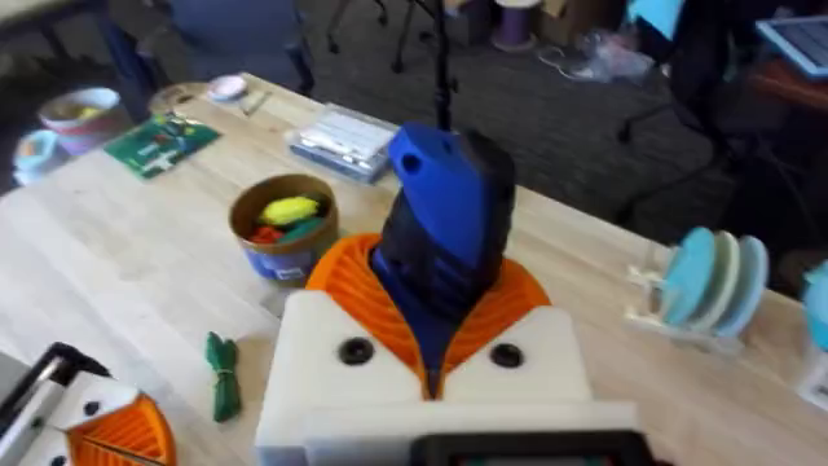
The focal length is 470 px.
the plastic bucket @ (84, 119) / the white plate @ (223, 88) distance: 28.1 centimeters
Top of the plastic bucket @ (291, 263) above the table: 8.4 centimeters
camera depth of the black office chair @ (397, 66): 291.2 centimeters
